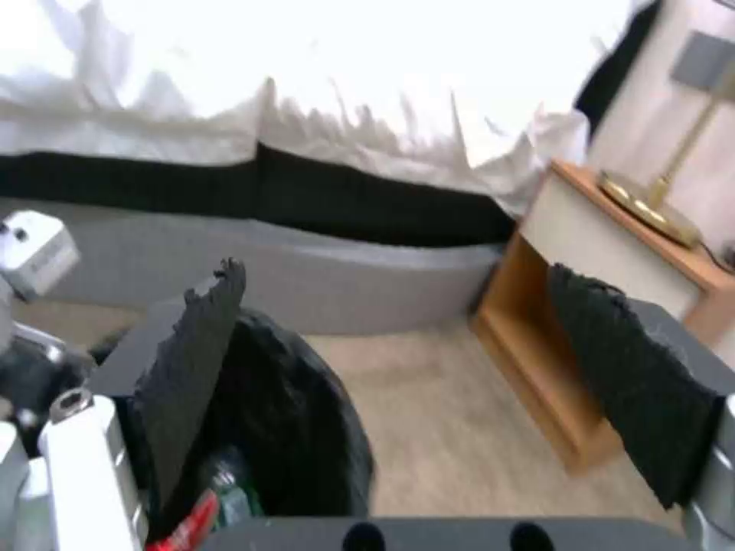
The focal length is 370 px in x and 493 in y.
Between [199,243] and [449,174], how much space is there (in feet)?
1.695

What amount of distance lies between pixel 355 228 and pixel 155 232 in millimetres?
376

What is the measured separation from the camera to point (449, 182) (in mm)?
825

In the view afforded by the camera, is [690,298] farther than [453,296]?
No

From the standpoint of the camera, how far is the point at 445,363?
97.8cm

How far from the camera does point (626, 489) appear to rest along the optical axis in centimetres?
92.5

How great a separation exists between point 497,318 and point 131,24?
0.983 meters

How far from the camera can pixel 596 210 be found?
32.42 inches

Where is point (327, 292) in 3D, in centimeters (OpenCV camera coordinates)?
(-8.8, 2.6, 80.6)

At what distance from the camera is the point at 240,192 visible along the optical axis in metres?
0.669

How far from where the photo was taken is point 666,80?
100.9 centimetres

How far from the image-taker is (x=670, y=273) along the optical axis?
2.345ft

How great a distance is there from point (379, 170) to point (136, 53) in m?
0.421

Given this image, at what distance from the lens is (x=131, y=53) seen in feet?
1.491

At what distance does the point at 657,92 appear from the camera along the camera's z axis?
102.5 centimetres

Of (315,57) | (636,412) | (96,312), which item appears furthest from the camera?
(96,312)

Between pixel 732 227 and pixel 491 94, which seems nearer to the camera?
pixel 491 94

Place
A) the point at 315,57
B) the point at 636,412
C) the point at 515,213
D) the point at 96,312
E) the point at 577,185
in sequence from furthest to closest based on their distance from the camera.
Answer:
the point at 515,213
the point at 577,185
the point at 96,312
the point at 315,57
the point at 636,412

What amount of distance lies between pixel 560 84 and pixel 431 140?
46.6 cm

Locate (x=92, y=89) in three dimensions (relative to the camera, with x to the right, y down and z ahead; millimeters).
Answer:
(-340, -174, 457)

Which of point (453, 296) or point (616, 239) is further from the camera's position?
point (453, 296)

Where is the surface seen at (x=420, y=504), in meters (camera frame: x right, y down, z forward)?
(0.098, 0.318, 0.689)

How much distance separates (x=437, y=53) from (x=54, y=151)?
60.8 cm
